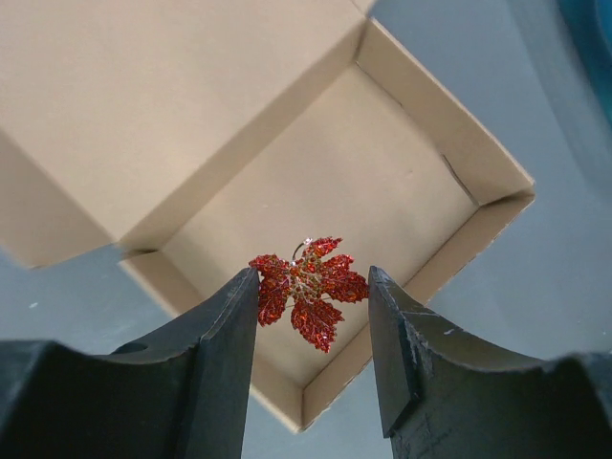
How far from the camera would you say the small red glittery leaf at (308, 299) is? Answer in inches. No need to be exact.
6 inches
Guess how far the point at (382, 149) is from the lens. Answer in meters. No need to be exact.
0.34 meters
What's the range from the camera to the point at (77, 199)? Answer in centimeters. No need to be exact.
26 centimeters
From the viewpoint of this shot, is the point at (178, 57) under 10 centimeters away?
No
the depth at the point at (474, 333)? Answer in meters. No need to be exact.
0.35 meters
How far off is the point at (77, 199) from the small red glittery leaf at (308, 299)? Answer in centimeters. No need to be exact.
20 centimeters
